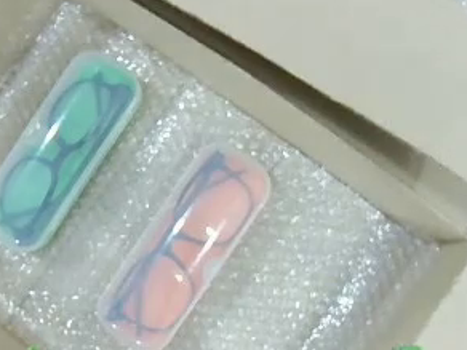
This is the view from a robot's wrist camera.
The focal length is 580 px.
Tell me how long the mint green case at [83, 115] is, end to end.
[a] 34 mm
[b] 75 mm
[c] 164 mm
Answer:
[c] 164 mm
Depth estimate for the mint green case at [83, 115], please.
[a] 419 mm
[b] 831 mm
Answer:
[a] 419 mm
